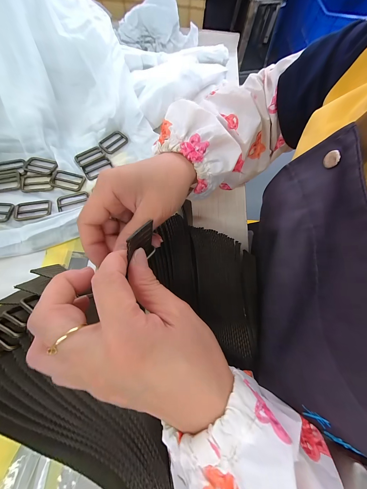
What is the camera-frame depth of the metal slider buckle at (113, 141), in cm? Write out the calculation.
Edge pixels: (103, 150), (124, 134)
Physical span parallel to the image plane ≈ 4.3 cm
Span in the image = sqrt((124 - 103)^2 + (150 - 134)^2) = 26 px
Focal length ≈ 190 px
Depth = focal length * physical span / span in the image = 190 * 4.3 / 26 = 31.4 cm
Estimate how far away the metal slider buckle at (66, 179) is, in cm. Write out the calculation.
Edge pixels: (51, 177), (83, 185)
Physical span parallel to the image plane ≈ 4.7 cm
Span in the image = sqrt((83 - 51)^2 + (185 - 177)^2) = 33 px
Depth = focal length * physical span / span in the image = 190 * 4.7 / 33 = 27.1 cm
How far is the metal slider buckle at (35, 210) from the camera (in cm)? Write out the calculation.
Edge pixels: (13, 213), (51, 208)
Physical span parallel to the image plane ≈ 5.3 cm
Span in the image = sqrt((51 - 13)^2 + (213 - 208)^2) = 38 px
Depth = focal length * physical span / span in the image = 190 * 5.3 / 38 = 26.5 cm
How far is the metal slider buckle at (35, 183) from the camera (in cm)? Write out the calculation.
Edge pixels: (21, 184), (52, 184)
Physical span parallel to the image plane ≈ 4.5 cm
Span in the image = 52 - 21 = 31 px
Depth = focal length * physical span / span in the image = 190 * 4.5 / 31 = 27.6 cm
